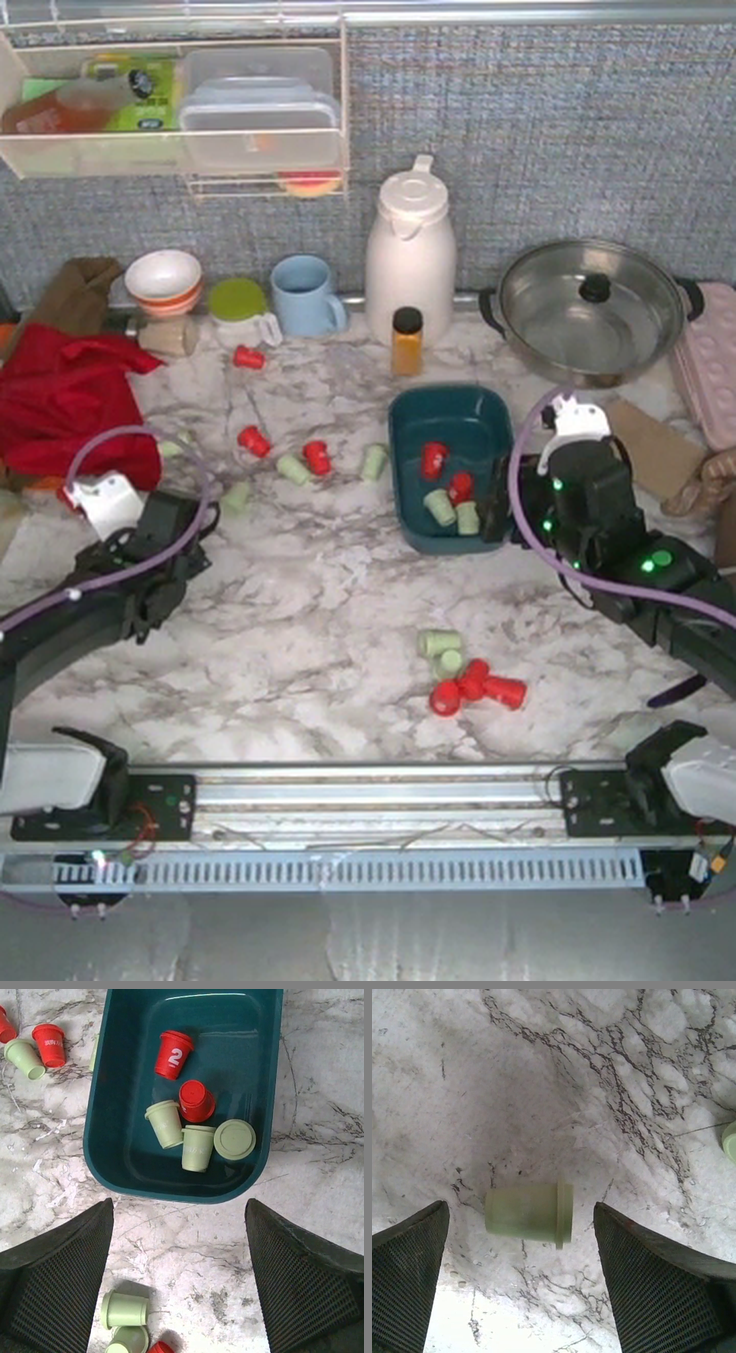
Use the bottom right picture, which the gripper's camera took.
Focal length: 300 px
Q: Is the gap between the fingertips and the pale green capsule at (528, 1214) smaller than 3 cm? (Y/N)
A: Y.
